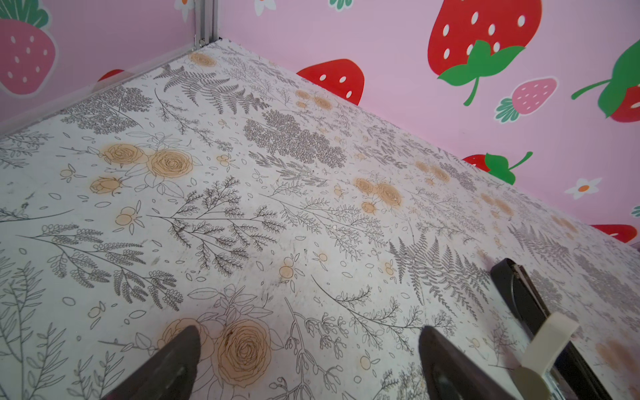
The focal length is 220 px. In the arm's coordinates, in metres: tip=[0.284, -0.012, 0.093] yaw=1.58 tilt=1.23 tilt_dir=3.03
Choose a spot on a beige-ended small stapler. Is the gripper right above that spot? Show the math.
Beige-ended small stapler: pixel (550, 339)
Where the gripper would land: (267, 374)
Gap right in the image ≈ 0.236 m
Gap up in the image ≈ 0.026 m
Image right, in the arm's axes = (cos(yaw), sin(yaw)) = (cos(1.58), sin(1.58)) = (-0.009, 1.000)
Image up, in the arm's axes = (-sin(yaw), cos(yaw)) = (-1.000, -0.009)
Move = gap right × image right + gap up × image up = 0.236 × (-0.009, 1.000) + 0.026 × (-1.000, -0.009) = (-0.028, 0.236) m
Target = tip + move = (0.284, -0.012) + (-0.028, 0.236) = (0.256, 0.224) m
Length of the move = √((-0.028)² + 0.236²) = 0.238 m
Lined up (within 0.02 m)? 0.238 ≥ 0.02, so no
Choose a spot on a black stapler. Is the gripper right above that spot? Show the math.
Black stapler: pixel (519, 294)
Where the gripper would land: (267, 374)
Gap right in the image ≈ 0.293 m
Gap up in the image ≈ 0.083 m
Image right, in the arm's axes = (cos(yaw), sin(yaw)) = (cos(1.58), sin(1.58)) = (-0.009, 1.000)
Image up, in the arm's axes = (-sin(yaw), cos(yaw)) = (-1.000, -0.009)
Move = gap right × image right + gap up × image up = 0.293 × (-0.009, 1.000) + 0.083 × (-1.000, -0.009) = (-0.086, 0.292) m
Target = tip + move = (0.284, -0.012) + (-0.086, 0.292) = (0.198, 0.280) m
Length of the move = √((-0.086)² + 0.292²) = 0.304 m
Lined up (within 0.02 m)? 0.304 ≥ 0.02, so no
